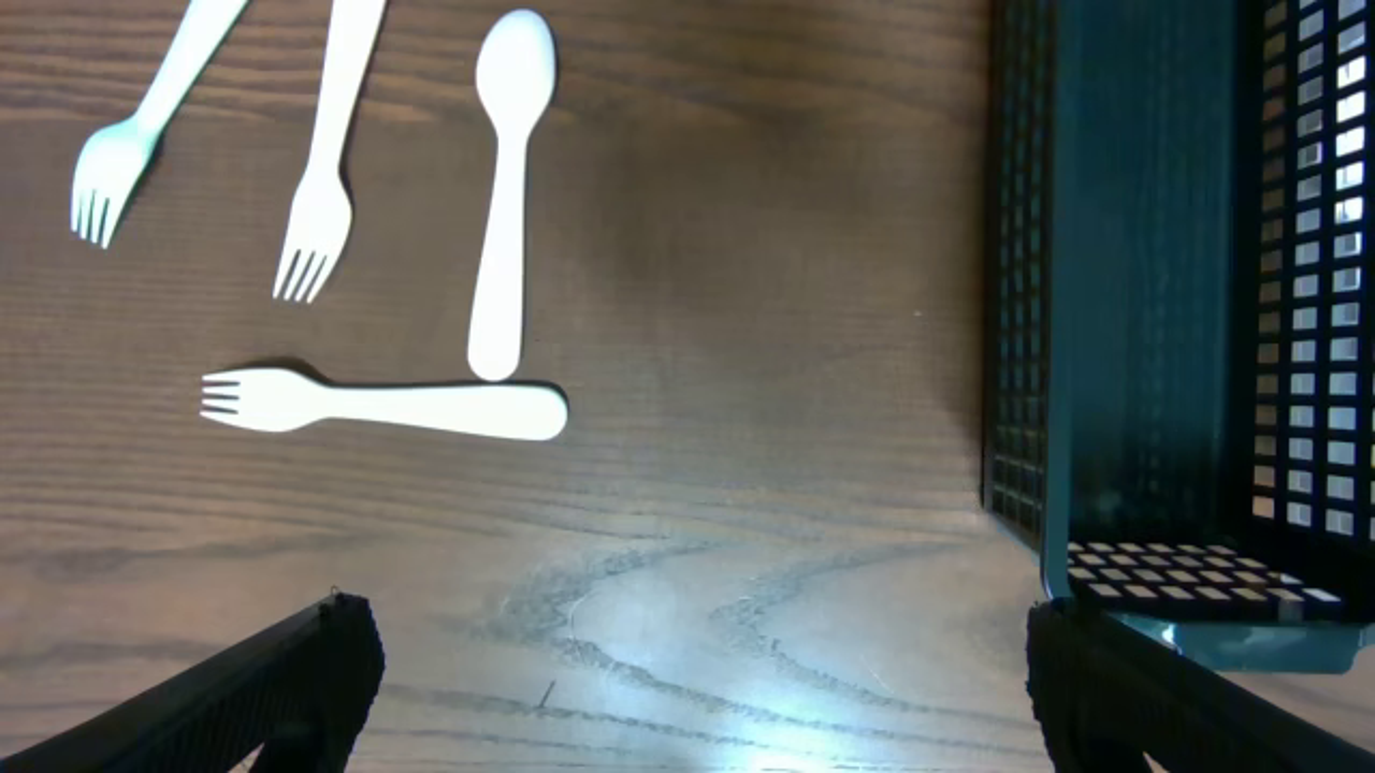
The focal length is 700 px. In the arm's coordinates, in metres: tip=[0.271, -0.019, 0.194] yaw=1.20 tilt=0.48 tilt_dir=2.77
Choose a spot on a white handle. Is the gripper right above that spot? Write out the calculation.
White handle: at (518, 411)
Going straight down, the gripper lands at: (687, 477)
Gap right in the image ≈ -0.072 m
Gap up in the image ≈ 0.028 m
Image right, in the arm's axes = (cos(yaw), sin(yaw)) = (cos(1.20), sin(1.20)) = (0.362, 0.932)
Image up, in the arm's axes = (-sin(yaw), cos(yaw)) = (-0.932, 0.362)
Move = gap right × image right + gap up × image up = -0.072 × (0.362, 0.932) + 0.028 × (-0.932, 0.362) = (-0.052, -0.057) m
Target = tip + move = (0.271, -0.019) + (-0.052, -0.057) = (0.219, -0.076) m
Distance to move = √((-0.052)² + (-0.057)²) = 0.077 m
Lined up (within 0.02 m)? 0.077 ≥ 0.02, so no
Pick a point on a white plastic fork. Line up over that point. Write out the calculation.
White plastic fork: at (323, 207)
Going straight down, the gripper lands at: (687, 477)
Gap right in the image ≈ -0.159 m
Gap up in the image ≈ 0.115 m
Image right, in the arm's axes = (cos(yaw), sin(yaw)) = (cos(1.20), sin(1.20)) = (0.362, 0.932)
Image up, in the arm's axes = (-sin(yaw), cos(yaw)) = (-0.932, 0.362)
Move = gap right × image right + gap up × image up = -0.159 × (0.362, 0.932) + 0.115 × (-0.932, 0.362) = (-0.165, -0.107) m
Target = tip + move = (0.271, -0.019) + (-0.165, -0.107) = (0.106, -0.126) m
Distance to move = √((-0.165)² + (-0.107)²) = 0.197 m
Already lined up (within 0.02 m)? 0.197 ≥ 0.02, so no
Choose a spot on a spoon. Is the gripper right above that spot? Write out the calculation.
Spoon: at (518, 65)
Going straight down, the gripper lands at: (687, 477)
Gap right in the image ≈ -0.074 m
Gap up in the image ≈ 0.177 m
Image right, in the arm's axes = (cos(yaw), sin(yaw)) = (cos(1.20), sin(1.20)) = (0.362, 0.932)
Image up, in the arm's axes = (-sin(yaw), cos(yaw)) = (-0.932, 0.362)
Move = gap right × image right + gap up × image up = -0.074 × (0.362, 0.932) + 0.177 × (-0.932, 0.362) = (-0.192, -0.005) m
Target = tip + move = (0.271, -0.019) + (-0.192, -0.005) = (0.079, -0.024) m
Distance to move = √((-0.192)² + (-0.005)²) = 0.192 m
Lined up (within 0.02 m)? 0.192 ≥ 0.02, so no
